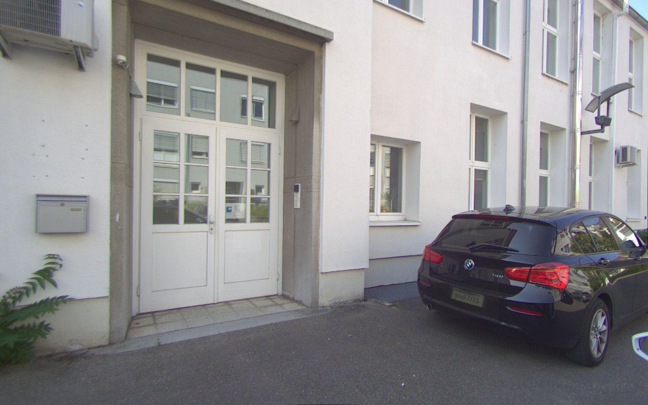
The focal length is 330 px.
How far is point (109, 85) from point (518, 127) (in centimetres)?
822

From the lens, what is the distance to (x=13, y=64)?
9.20 ft

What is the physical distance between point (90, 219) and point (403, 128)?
4777 mm

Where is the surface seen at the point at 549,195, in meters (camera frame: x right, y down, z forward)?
(6.29, -0.26, 9.35)

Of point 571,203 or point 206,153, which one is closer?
point 206,153

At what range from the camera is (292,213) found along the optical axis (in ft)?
15.6

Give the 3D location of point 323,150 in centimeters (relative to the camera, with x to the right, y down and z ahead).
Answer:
(-3, -70, 443)

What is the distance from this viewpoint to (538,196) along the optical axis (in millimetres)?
9660

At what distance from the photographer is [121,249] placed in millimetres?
3556

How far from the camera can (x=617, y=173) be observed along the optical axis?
1116 centimetres

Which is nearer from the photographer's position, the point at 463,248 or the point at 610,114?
the point at 463,248

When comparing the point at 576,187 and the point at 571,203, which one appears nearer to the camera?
the point at 571,203

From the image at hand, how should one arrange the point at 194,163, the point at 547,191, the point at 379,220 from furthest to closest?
1. the point at 547,191
2. the point at 379,220
3. the point at 194,163

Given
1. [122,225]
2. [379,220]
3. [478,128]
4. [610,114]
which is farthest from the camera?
[610,114]

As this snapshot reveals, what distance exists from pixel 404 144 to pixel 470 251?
343cm

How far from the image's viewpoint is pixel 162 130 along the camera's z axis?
4200 millimetres

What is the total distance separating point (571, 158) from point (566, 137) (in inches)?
25.0

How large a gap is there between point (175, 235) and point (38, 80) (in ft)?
6.73

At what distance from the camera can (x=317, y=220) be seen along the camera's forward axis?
4.47 m

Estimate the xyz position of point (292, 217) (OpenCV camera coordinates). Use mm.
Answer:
(-477, 171, 4718)

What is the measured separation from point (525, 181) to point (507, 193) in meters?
0.79

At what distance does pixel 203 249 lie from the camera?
4.43 meters

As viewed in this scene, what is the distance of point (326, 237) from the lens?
176 inches
